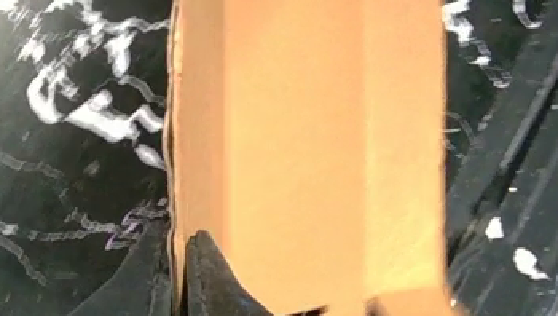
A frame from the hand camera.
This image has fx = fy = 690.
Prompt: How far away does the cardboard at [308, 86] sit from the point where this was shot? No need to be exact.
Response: 338mm

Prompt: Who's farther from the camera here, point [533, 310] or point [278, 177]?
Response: Point [533, 310]

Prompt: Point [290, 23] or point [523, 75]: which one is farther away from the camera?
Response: Point [523, 75]

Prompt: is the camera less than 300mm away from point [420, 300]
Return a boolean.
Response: False

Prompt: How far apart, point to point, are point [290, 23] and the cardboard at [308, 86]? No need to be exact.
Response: 32mm

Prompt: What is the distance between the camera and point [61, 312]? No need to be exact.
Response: 298mm

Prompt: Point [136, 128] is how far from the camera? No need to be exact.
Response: 306mm

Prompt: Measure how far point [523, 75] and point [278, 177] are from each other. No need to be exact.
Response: 162mm

